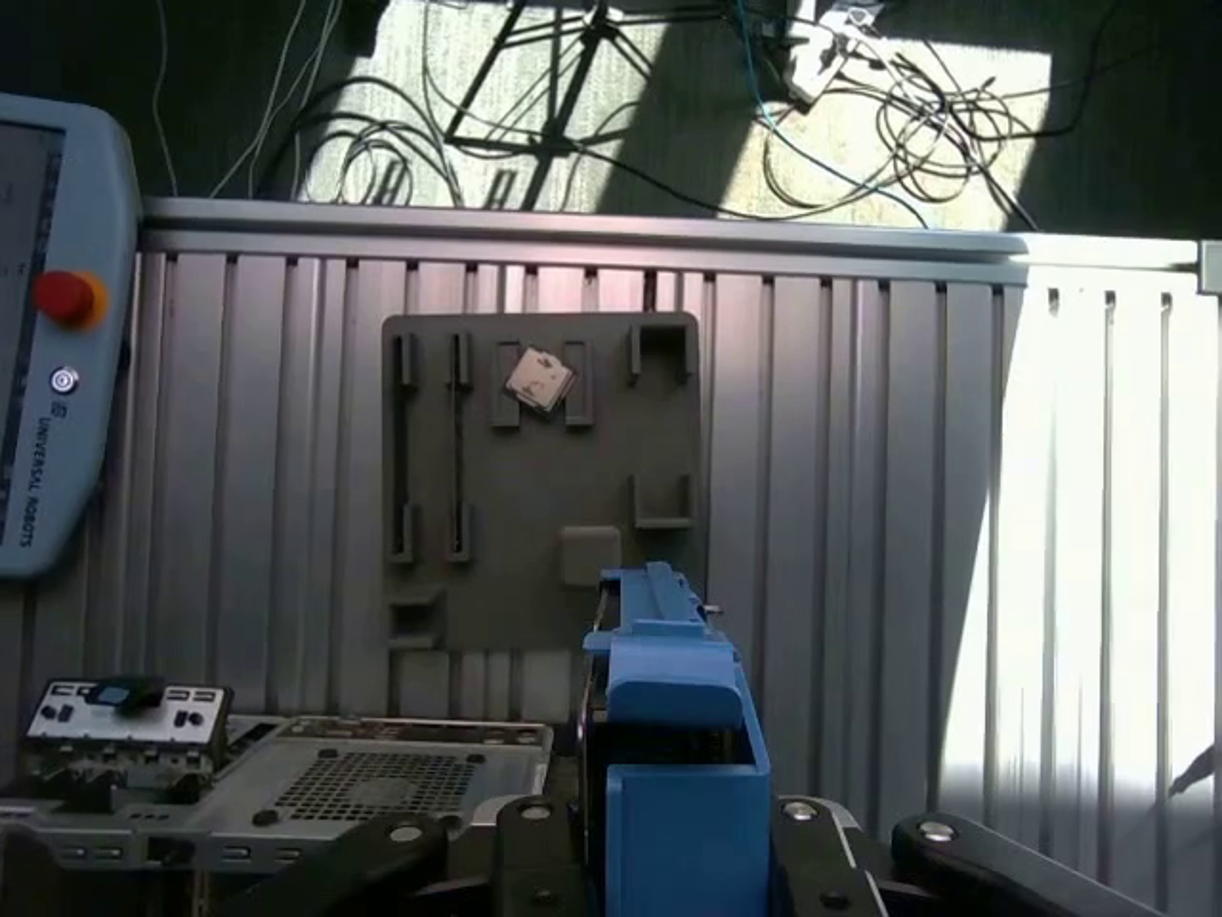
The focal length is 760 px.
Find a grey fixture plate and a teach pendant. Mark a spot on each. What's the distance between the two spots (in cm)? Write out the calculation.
Grey fixture plate: pixel (537, 480), depth ≈ 48.9 cm
Teach pendant: pixel (48, 325), depth ≈ 45.7 cm
Difference across the image ≈ 31.2 cm
Depth difference = 48.9 − 45.7 = 3.2 cm
Straight-line distance = √(difference across the image² + depth difference²) = √(31.2² + 3.2²) = 31.4 cm
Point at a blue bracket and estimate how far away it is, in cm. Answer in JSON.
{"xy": [669, 734], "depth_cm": 11.5}
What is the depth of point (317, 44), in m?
1.351
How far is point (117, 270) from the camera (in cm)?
46.3
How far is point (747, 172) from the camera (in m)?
1.370
